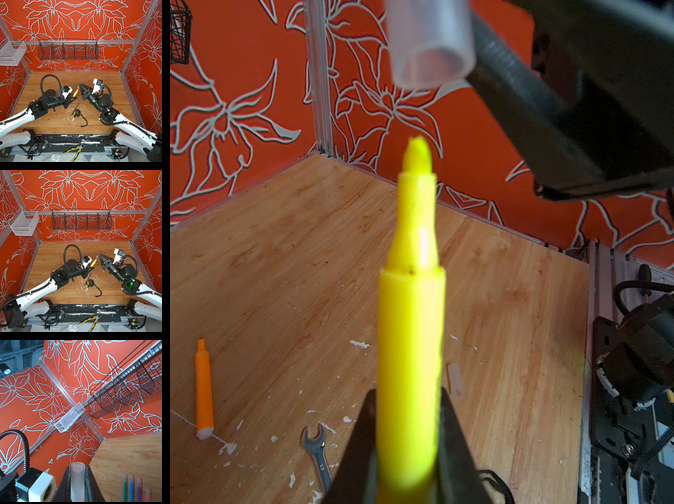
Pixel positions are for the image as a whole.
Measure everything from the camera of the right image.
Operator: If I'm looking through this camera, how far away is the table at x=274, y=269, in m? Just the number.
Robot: 0.462
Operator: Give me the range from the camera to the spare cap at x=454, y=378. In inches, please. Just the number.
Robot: 15.2
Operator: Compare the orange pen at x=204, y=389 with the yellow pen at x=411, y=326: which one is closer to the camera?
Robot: yellow pen
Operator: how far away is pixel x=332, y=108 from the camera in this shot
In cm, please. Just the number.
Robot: 74.6
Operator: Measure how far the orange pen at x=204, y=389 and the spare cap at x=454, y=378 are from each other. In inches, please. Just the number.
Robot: 12.0
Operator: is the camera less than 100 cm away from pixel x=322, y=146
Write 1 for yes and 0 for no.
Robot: 1
